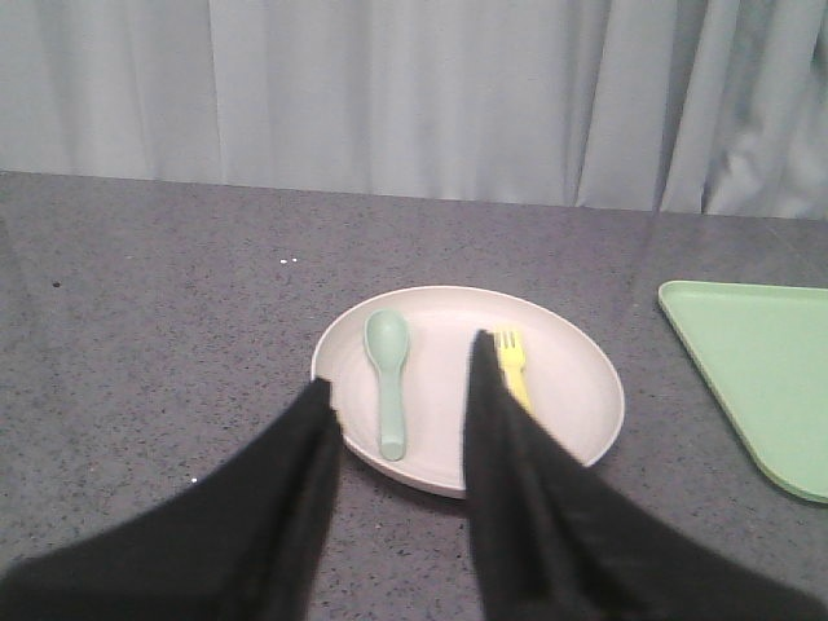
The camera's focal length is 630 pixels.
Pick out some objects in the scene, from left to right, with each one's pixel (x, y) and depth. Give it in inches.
green spoon: [386, 330], 20.3 in
yellow fork: [507, 340], 20.6 in
white plate: [576, 392], 18.9 in
green tray: [762, 351], 21.7 in

